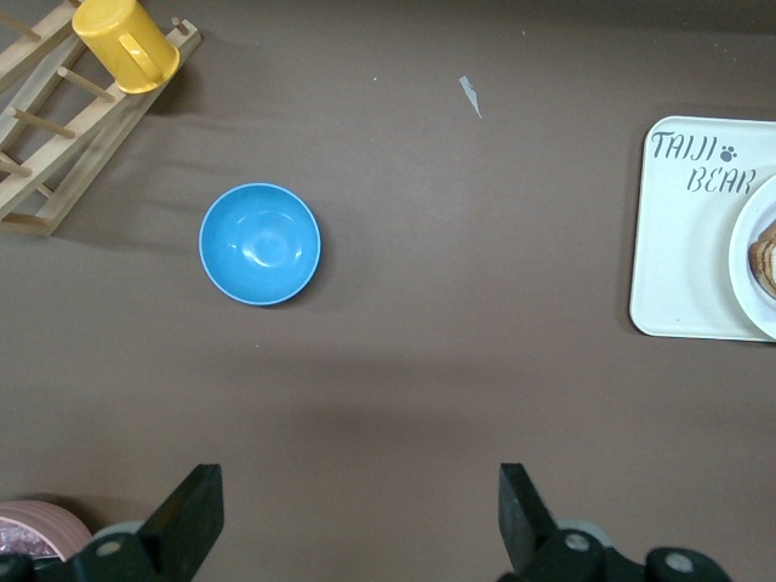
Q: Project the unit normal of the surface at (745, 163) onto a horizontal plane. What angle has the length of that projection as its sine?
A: 1°
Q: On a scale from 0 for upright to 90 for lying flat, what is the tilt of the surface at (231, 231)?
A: 57°
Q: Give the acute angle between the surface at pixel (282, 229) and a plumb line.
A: 79°
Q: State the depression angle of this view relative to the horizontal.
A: 87°
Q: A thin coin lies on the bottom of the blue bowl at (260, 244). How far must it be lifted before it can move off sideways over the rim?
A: 32 mm
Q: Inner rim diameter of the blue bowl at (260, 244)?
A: 124 mm
